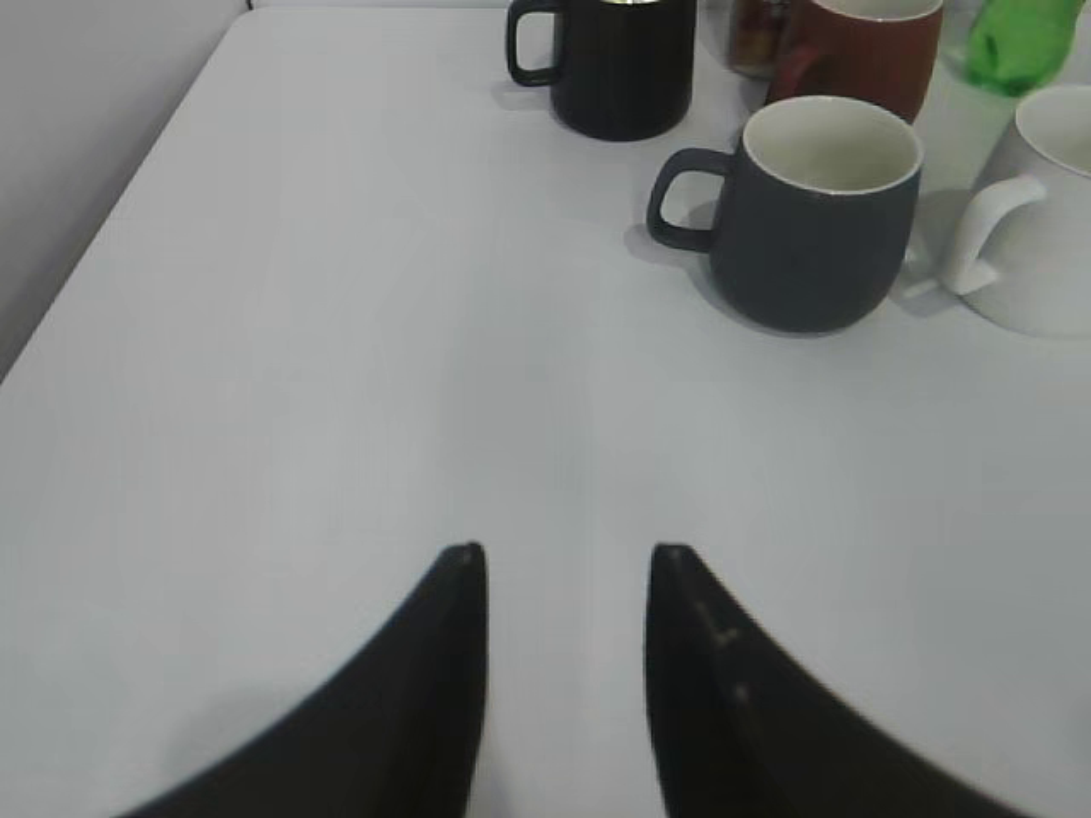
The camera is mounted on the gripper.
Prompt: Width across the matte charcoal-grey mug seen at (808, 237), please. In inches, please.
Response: About 4.6 inches

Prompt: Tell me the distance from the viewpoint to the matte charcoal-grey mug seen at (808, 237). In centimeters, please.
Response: About 36.1 centimeters

